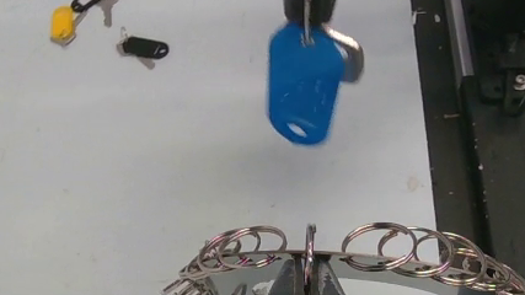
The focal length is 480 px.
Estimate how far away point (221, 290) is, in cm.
17.2
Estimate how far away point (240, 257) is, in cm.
15.4
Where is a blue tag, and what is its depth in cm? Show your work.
Location: (306, 71)
Edge pixels: (304, 144), (307, 46)
Size in the image = √((307 - 304)² + (144 - 46)²) = 98 px
Actual size ≈ 2.5 cm
Depth = focal length · actual size / size in the image = 480 · 2.5 / 98 = 12.2 cm
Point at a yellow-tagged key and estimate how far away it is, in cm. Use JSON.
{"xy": [64, 35], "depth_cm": 49.8}
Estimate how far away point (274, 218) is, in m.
0.405
